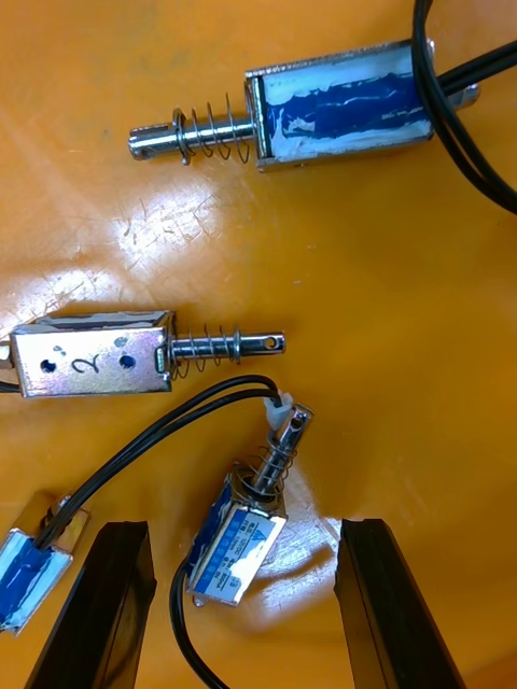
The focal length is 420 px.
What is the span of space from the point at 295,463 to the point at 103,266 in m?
0.07

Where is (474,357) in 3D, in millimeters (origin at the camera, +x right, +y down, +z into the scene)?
(53, 6, 98)

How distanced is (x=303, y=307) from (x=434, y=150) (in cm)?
4.1

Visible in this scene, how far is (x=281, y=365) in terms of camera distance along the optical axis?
98mm

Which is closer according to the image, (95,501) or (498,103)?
(498,103)

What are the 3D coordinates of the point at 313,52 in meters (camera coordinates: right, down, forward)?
(0.012, -0.053, 0.079)

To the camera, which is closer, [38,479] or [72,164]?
[72,164]

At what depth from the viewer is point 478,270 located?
0.09 meters

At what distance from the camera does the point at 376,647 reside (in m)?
0.07

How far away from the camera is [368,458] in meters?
0.11

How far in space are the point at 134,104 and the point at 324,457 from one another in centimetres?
8.9

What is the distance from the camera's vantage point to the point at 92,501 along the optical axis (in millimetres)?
109

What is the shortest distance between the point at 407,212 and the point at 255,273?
34 millimetres

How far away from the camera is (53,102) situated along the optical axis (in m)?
0.08

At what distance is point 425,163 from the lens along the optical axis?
3.36 inches

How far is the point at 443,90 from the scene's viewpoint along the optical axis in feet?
0.21

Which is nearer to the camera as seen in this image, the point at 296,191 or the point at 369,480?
the point at 296,191

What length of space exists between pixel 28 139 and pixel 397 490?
11.7cm

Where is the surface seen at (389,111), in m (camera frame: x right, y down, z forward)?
(0.023, -0.037, 0.069)

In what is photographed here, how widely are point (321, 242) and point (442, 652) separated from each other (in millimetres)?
76

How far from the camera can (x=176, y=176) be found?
0.09 metres
